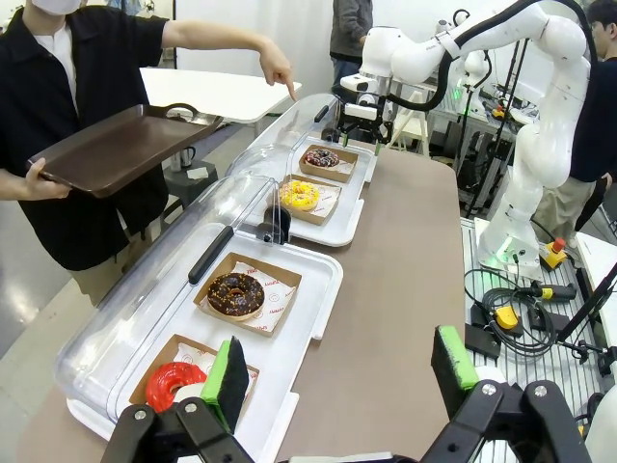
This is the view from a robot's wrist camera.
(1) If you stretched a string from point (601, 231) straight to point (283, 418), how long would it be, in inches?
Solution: 143.5in
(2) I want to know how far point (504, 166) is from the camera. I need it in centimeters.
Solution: 219.9cm
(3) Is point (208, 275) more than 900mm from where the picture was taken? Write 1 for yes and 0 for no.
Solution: 0
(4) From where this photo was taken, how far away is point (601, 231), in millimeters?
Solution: 2573mm
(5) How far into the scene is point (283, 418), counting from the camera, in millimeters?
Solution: 414mm
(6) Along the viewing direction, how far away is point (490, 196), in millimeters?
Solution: 2493mm
